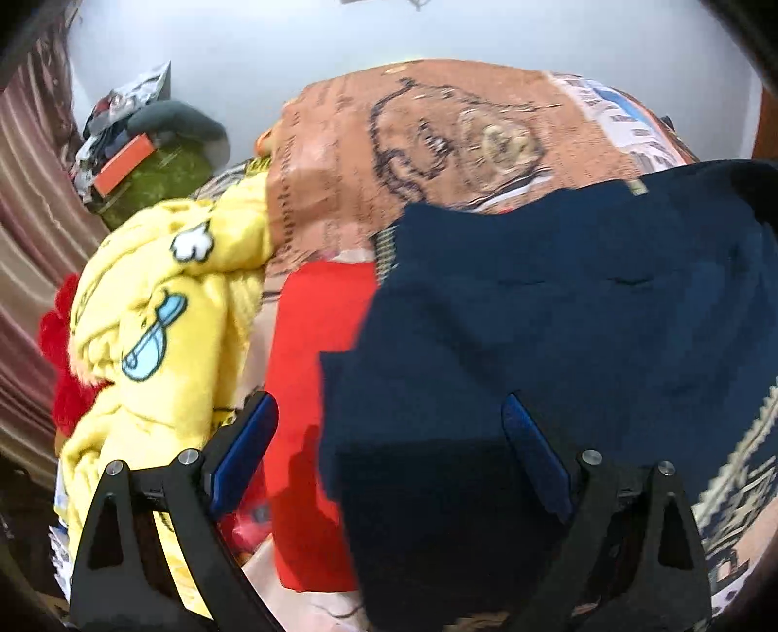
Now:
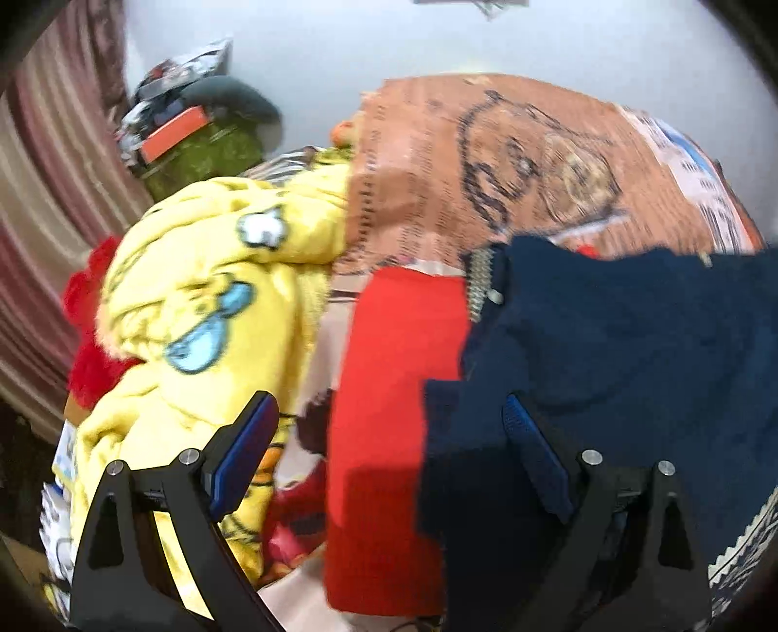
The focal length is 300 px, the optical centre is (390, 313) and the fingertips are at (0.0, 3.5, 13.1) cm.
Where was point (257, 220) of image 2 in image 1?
[187, 238]
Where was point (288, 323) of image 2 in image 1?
[219, 325]
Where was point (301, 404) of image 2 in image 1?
[240, 398]
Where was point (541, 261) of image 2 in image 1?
[437, 228]
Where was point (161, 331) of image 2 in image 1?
[119, 350]
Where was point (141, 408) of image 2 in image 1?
[111, 424]
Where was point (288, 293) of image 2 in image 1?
[218, 300]
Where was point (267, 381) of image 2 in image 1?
[201, 380]
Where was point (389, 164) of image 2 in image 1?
[301, 165]
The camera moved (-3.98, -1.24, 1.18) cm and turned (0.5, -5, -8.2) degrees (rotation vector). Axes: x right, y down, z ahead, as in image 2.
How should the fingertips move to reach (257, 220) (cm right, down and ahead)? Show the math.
In image 1: (187, 238)
Lens distortion: too large to triangulate
Depth by eye ≈ 20.3 cm
Right of the camera ≈ -10.1 cm
Down from the camera ≈ -7.0 cm
From the fingertips = (right, down, depth) - fingertips = (-10.1, -7.0, 20.3) - (0.0, 3.5, 13.1) = (-10.1, -10.5, 7.2) cm
Between the fingers? no
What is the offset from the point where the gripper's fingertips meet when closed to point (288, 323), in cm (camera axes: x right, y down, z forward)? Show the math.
In image 1: (219, 325)
Lens distortion: too large to triangulate
Depth by eye ≈ 19.2 cm
Right of the camera ≈ -6.8 cm
Down from the camera ≈ 0.6 cm
From the fingertips = (right, down, depth) - fingertips = (-6.8, 0.6, 19.2) - (0.0, 3.5, 13.1) = (-6.8, -2.9, 6.1) cm
Between the fingers? no
